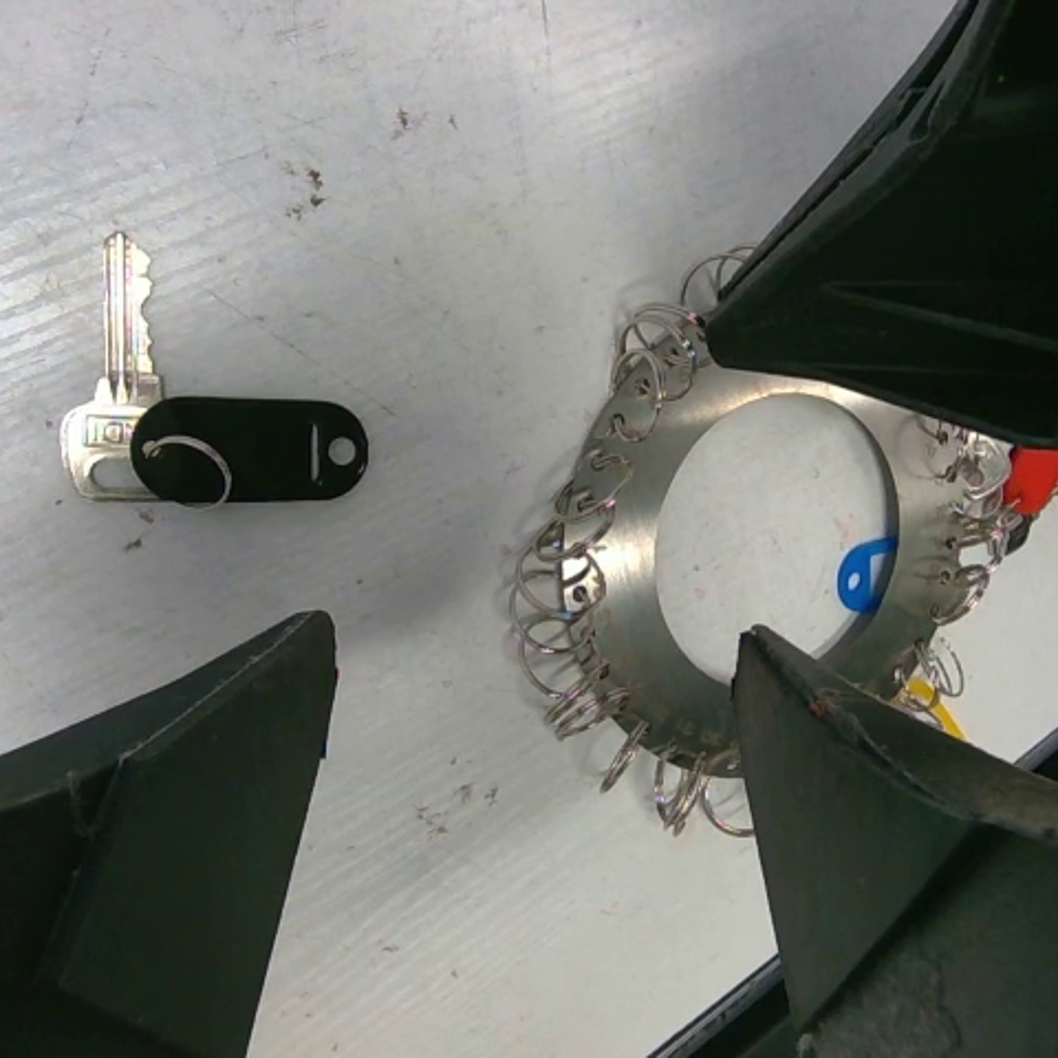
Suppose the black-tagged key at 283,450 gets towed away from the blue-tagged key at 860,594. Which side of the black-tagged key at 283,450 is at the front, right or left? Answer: left
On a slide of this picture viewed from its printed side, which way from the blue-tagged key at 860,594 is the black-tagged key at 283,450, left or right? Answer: left
